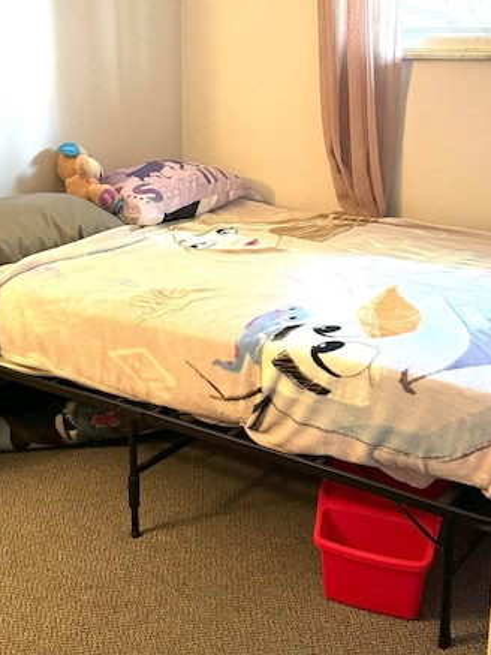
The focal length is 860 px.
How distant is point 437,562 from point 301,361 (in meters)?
0.72

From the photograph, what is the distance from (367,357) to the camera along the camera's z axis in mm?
1999

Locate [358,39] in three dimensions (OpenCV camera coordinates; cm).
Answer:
(43, -109, 319)

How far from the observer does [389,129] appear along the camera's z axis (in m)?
3.31

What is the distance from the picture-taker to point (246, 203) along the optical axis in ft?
12.1

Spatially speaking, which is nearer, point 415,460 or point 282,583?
point 415,460

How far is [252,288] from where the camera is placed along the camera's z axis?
8.15 ft

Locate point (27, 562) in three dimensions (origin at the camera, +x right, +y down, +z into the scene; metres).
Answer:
(-0.58, 0.62, 2.36)

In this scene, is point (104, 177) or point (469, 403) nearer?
point (469, 403)

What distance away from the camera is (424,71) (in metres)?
3.23

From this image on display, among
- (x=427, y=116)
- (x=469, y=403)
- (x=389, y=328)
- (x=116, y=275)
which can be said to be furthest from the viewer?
(x=427, y=116)

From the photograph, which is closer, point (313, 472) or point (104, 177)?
point (313, 472)

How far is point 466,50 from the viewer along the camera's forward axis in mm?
3129

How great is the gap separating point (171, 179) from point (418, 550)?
6.09 feet

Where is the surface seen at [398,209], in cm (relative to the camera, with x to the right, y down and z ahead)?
(62, -48, 348)

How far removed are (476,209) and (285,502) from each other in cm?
140

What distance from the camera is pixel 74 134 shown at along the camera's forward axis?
11.2 ft

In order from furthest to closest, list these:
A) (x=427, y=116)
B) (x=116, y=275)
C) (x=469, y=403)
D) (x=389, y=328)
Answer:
(x=427, y=116)
(x=116, y=275)
(x=389, y=328)
(x=469, y=403)

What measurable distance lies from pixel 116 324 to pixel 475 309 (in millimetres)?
971

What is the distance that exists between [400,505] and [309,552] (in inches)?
18.1

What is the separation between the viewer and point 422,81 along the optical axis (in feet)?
10.6

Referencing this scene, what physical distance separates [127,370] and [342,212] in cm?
147

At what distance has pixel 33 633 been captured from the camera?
2.10 m
